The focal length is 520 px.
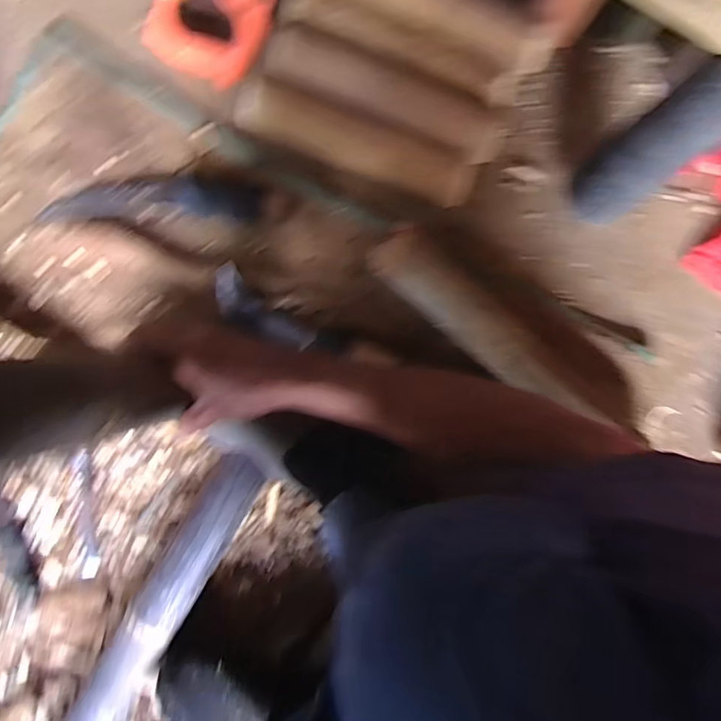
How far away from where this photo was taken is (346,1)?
1.828 feet

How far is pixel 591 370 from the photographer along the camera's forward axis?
630 mm

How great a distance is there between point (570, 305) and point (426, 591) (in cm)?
53.9

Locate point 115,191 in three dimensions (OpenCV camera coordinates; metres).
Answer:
(-0.292, -0.201, 0.614)

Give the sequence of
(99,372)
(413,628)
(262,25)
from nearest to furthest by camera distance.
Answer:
(413,628), (99,372), (262,25)

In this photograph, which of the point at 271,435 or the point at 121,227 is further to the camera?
the point at 121,227

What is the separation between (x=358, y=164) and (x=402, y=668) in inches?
21.43

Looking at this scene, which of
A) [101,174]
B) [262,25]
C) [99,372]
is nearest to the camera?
[99,372]

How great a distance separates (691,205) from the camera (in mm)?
646

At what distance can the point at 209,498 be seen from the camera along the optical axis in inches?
23.08

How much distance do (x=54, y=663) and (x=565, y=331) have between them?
2.450ft

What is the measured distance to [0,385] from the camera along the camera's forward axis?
27.3cm

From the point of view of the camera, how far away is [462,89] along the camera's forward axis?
22.98 inches

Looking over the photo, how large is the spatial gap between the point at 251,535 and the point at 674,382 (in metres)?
0.566

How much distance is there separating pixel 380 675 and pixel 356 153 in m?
0.551

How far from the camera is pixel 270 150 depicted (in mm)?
602

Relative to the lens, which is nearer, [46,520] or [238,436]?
[238,436]

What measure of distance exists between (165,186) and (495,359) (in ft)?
1.438

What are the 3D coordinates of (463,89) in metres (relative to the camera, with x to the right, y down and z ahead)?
(0.116, -0.305, 0.584)

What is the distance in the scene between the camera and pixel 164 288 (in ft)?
2.055

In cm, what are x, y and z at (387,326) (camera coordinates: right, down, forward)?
(3.2, -4.2, 63.0)

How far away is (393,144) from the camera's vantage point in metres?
0.605

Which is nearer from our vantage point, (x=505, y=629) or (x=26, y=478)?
(x=505, y=629)
